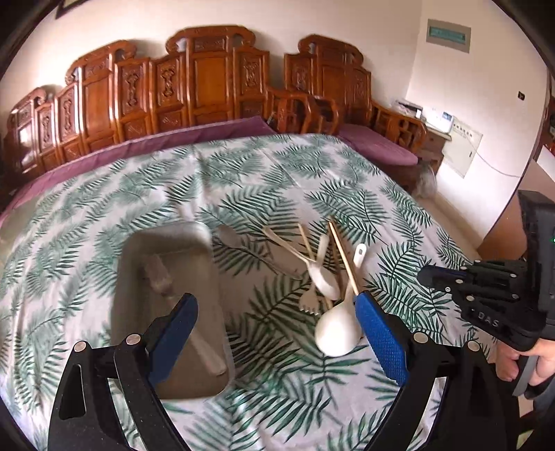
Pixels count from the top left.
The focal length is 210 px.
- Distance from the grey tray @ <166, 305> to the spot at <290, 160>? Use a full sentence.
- The vector from the spot at <290, 160> to the grey tray @ <166, 305> has a length of 43.7 centimetres.
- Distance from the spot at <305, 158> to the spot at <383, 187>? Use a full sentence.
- The vector from the spot at <383, 187> to the spot at <305, 158> has a length of 21.7 centimetres.
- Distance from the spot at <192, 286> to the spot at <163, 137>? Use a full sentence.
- The vector from the spot at <163, 137> to the spot at <192, 286> has a length of 97.1 centimetres.
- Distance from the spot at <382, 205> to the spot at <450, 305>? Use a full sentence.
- The vector from the spot at <450, 305> to the spot at <382, 205> has a length of 25.4 centimetres.
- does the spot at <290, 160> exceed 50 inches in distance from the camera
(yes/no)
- No.
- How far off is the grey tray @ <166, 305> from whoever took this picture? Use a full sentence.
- The camera is separated from the grey tray @ <166, 305> by 22.5 centimetres.
